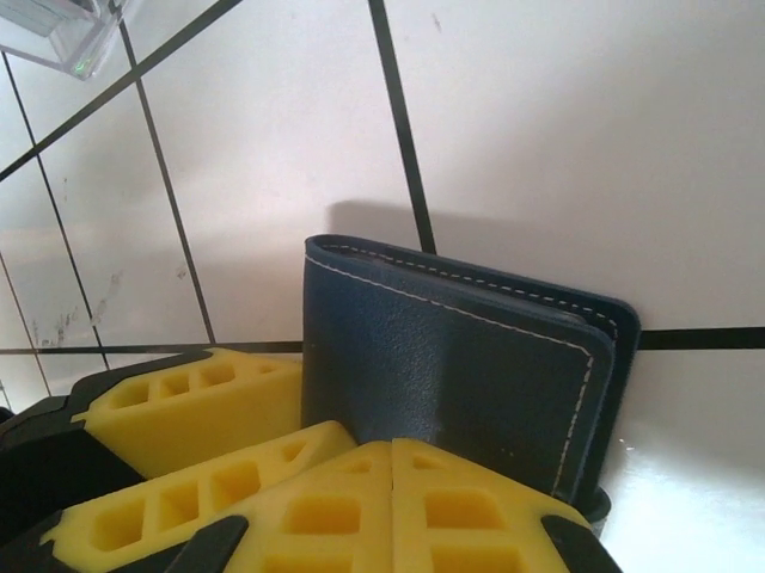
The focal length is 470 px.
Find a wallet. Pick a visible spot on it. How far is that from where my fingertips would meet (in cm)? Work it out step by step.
Where the fingertips would meet: at (392, 465), depth ≈ 9.3 cm
Wallet: at (495, 367), depth ≈ 9.3 cm
Forward = object depth - fingertip depth = 9.3 - 9.3 = 0.0 cm
Right of the fingertips ≈ 2.0 cm
Down from the fingertips ≈ -2.0 cm
Distance = sqrt(forward^2 + right^2 + down^2) = sqrt(0.0^2 + 2.0^2 + (-2.0)^2) = 2.8 cm
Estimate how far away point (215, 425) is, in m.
0.135
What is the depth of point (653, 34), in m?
0.077
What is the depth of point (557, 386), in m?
0.086
